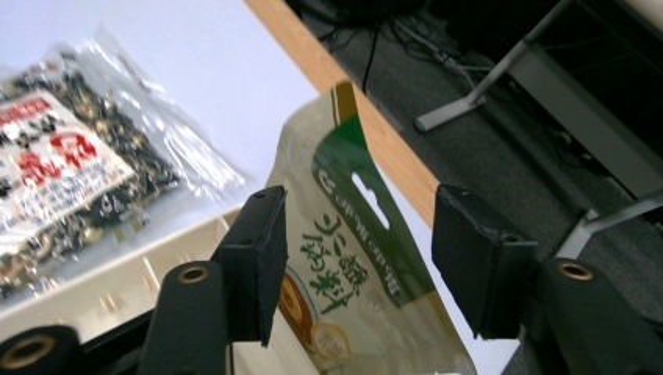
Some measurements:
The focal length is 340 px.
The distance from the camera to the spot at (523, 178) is 1545mm.
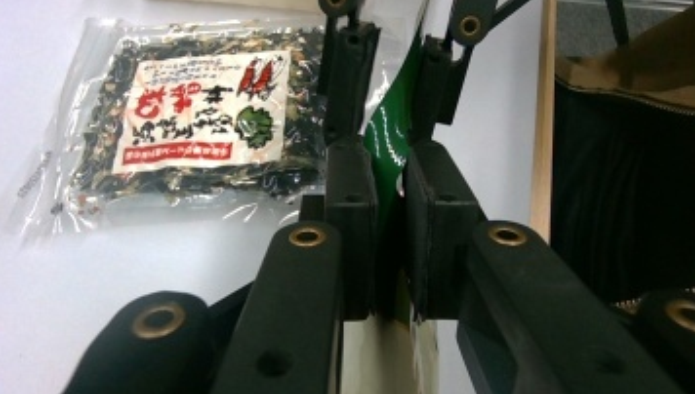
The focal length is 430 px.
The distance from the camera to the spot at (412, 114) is 119mm.
